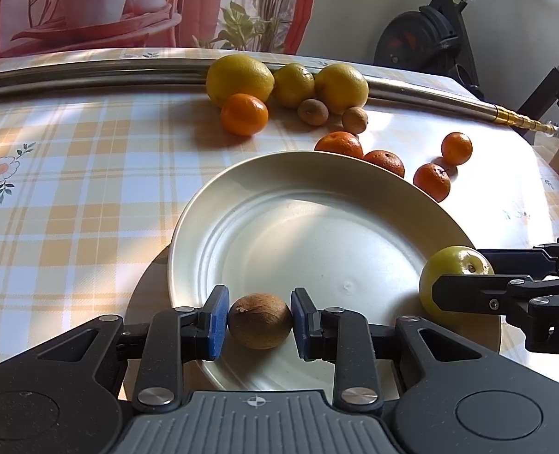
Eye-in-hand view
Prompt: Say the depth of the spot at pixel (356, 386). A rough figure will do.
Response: Maybe 0.07 m.

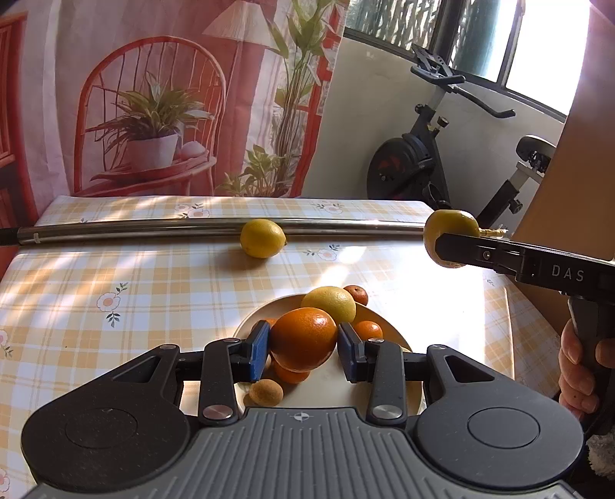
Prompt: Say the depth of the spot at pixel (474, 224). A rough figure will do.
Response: Maybe 0.18 m.

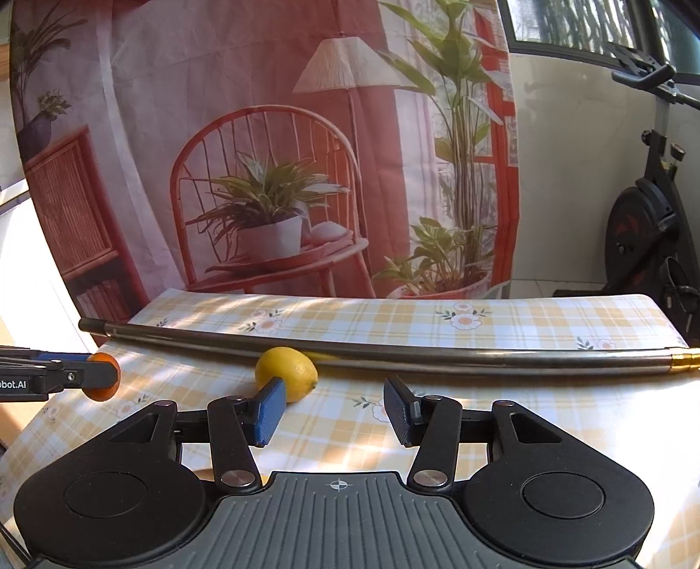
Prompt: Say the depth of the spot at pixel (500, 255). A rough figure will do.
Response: Maybe 0.89 m.

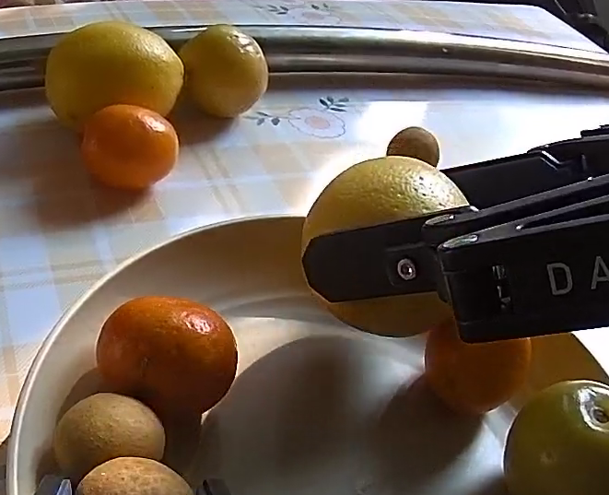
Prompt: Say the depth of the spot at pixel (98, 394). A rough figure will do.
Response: Maybe 0.18 m.

